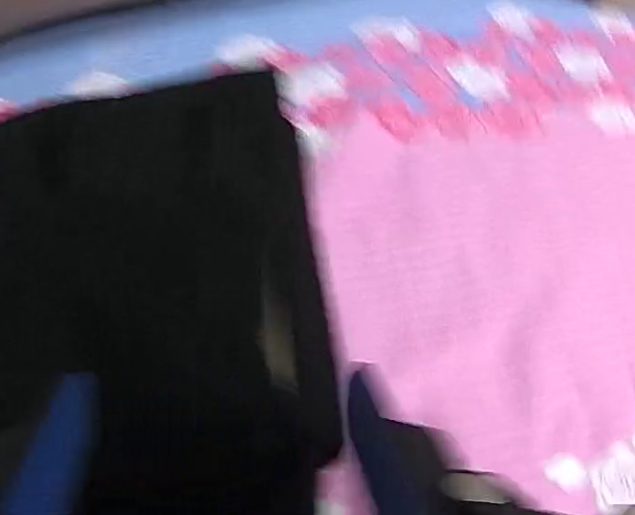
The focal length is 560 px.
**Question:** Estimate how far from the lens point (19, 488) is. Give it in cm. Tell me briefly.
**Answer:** The depth of point (19, 488) is 7.5 cm.

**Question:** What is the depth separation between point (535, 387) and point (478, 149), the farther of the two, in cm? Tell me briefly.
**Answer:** The depth of point (478, 149) exceeds that of point (535, 387) by 9.5 cm.

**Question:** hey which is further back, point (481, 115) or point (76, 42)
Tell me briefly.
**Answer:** Of point (481, 115) and point (76, 42), the one sitting further away is point (76, 42).

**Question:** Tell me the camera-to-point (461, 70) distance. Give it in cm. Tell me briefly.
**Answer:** Relative to the camera, point (461, 70) sits at a depth of 32.9 cm.

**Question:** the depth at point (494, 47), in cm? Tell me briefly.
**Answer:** From the lens, point (494, 47) is about 34.7 cm away.

